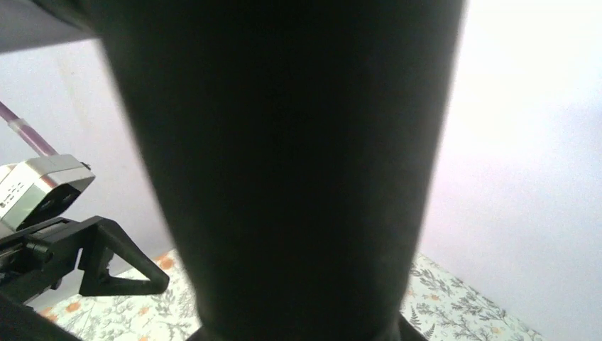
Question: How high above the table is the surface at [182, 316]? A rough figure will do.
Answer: ~0.00 metres.

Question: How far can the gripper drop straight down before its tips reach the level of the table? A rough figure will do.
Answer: ~0.40 metres.

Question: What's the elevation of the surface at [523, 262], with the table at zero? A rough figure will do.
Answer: ~0.11 metres.

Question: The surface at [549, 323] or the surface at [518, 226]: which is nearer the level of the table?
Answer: The surface at [549, 323].

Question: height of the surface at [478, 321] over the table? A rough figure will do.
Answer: ~0.00 metres.

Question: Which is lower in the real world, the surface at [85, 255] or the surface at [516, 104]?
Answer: The surface at [85, 255].

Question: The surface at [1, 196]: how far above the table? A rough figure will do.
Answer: ~0.38 metres.

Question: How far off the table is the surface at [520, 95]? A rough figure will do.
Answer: ~0.35 metres.

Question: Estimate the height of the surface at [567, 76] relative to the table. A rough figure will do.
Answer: ~0.38 metres.

